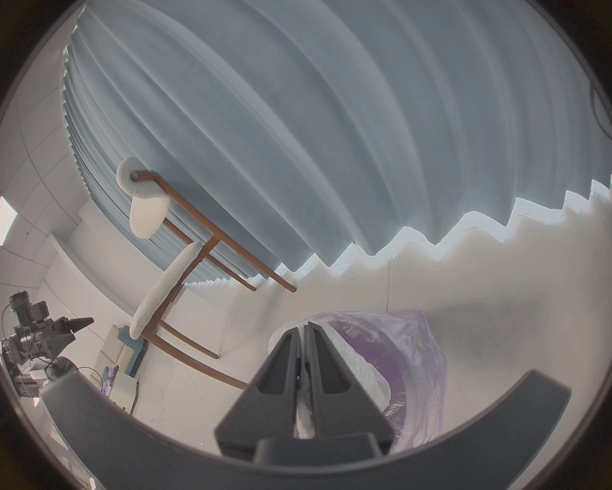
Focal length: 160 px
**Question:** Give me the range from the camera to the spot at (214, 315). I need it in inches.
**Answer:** I'd estimate 41.9in.

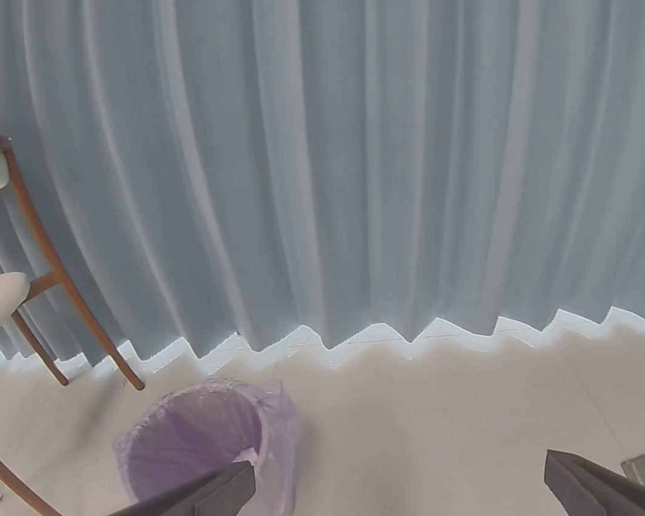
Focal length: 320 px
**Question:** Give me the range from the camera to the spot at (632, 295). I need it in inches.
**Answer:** I'd estimate 25.3in.

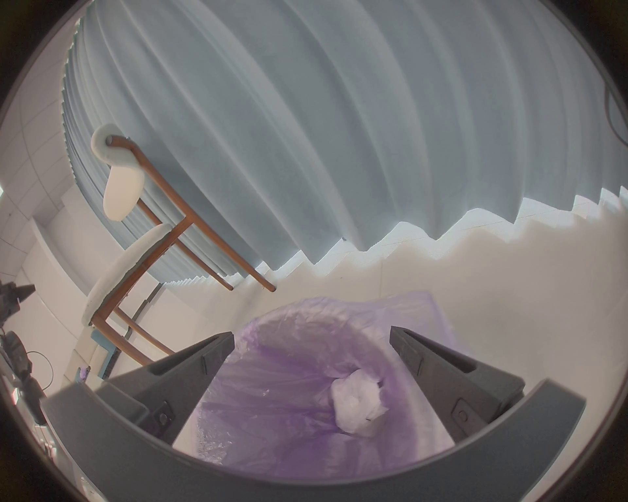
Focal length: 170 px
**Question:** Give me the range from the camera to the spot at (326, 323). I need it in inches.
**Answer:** I'd estimate 5.4in.

